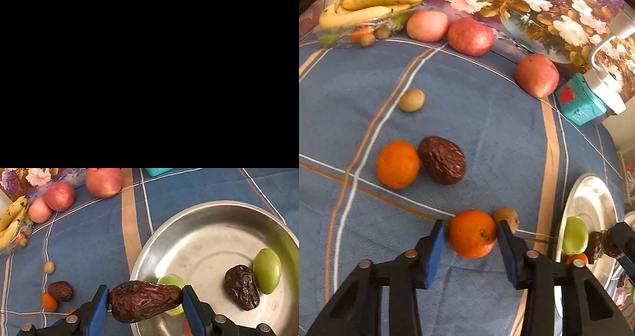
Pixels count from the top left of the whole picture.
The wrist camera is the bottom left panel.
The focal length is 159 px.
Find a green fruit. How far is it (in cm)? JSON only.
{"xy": [268, 270], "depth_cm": 13.5}
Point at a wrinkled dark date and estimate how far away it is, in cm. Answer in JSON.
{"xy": [145, 302], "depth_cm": 10.2}
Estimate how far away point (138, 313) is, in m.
0.10
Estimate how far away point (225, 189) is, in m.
0.23
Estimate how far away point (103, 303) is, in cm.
9.6
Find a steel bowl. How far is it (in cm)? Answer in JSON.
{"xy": [222, 210], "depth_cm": 18.9}
